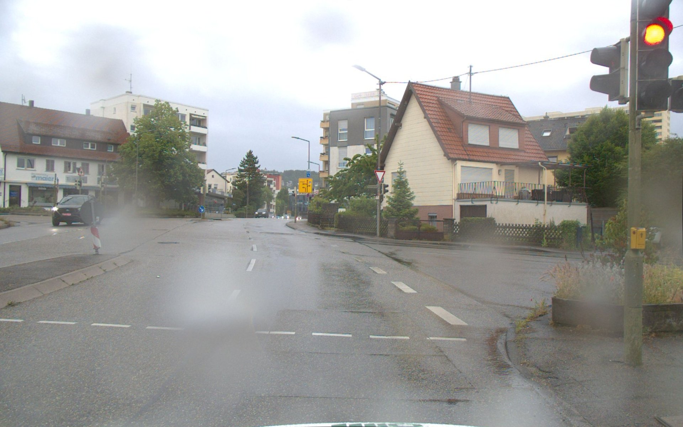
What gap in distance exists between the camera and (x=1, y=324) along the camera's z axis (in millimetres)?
7080

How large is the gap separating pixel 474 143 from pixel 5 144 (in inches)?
2306

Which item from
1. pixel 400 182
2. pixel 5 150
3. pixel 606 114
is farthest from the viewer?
pixel 5 150

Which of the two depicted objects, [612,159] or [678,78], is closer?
[678,78]

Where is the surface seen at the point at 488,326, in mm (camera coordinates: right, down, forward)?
(1927, 1518, 7826)

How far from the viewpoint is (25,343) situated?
6.35m

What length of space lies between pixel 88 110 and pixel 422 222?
6345 cm

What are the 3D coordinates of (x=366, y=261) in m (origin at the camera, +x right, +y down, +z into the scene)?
(0.56, 1.42, 16.84)

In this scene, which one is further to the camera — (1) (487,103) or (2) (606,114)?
(2) (606,114)

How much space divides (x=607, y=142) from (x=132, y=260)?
34.5m

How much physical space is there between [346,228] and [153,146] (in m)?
41.8

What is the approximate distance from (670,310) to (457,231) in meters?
22.1

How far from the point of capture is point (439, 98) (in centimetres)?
3574

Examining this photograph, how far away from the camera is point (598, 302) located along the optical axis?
6.88m

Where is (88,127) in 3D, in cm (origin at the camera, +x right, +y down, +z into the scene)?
(-3522, -1071, 7814)

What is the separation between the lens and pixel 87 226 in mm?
14091

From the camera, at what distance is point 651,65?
528cm

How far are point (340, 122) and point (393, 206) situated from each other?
111 ft

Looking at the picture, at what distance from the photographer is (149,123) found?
235ft

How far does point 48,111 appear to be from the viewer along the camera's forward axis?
75396 mm

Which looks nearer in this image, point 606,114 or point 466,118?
point 466,118

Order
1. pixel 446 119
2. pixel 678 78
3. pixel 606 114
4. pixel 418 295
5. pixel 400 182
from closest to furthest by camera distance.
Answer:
pixel 678 78 < pixel 418 295 < pixel 400 182 < pixel 446 119 < pixel 606 114

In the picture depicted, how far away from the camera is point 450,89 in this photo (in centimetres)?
3724
